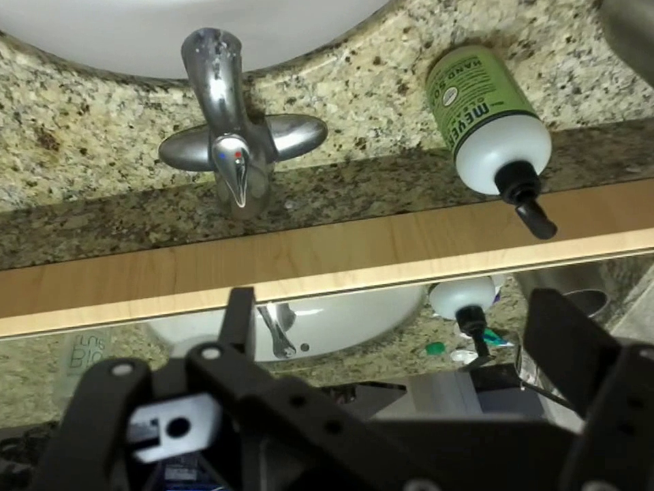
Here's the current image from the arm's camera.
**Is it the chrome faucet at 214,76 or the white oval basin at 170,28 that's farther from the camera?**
Probably the white oval basin.

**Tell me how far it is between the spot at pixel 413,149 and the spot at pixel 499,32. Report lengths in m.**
They're about 0.131 meters apart.

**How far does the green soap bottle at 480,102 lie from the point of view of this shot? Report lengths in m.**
It's roughly 0.384 meters from the lens.

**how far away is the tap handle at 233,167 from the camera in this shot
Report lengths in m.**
The camera is 0.391 meters from the tap handle at 233,167.

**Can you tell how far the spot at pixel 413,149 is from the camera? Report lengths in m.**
Maybe 0.514 meters.

